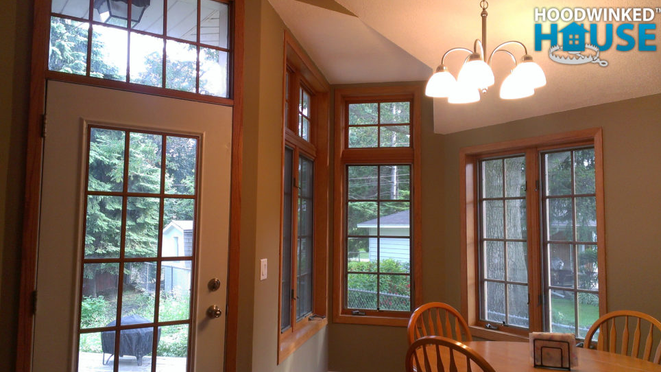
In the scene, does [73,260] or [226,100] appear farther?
[226,100]

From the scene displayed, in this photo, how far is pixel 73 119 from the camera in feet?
6.71

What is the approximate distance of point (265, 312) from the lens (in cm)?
277

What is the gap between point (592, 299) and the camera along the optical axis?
10.6 feet

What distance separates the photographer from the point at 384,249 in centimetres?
436

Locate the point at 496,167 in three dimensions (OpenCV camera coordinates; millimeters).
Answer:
(1363, -155, 3928)

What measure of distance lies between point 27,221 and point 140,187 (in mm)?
473

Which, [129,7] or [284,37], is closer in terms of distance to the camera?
[129,7]

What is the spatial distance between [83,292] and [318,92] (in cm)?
282

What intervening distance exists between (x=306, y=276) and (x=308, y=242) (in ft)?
0.97

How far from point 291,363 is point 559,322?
1.92 meters

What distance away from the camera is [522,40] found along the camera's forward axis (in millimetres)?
3008

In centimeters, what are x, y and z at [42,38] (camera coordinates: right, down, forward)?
(-120, -62, 198)

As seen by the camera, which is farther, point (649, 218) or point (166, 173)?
point (649, 218)

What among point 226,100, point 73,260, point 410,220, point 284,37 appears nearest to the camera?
point 73,260

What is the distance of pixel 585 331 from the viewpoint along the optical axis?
3256mm

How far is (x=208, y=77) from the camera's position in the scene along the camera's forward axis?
2493 millimetres

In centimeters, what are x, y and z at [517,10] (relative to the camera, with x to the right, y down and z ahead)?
(109, -102, 279)

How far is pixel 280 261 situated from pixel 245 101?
106 centimetres

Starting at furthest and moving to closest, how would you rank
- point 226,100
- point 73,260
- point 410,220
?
point 410,220 > point 226,100 > point 73,260

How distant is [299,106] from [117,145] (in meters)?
1.93

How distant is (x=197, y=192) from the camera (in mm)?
2379

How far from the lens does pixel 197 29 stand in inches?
97.2
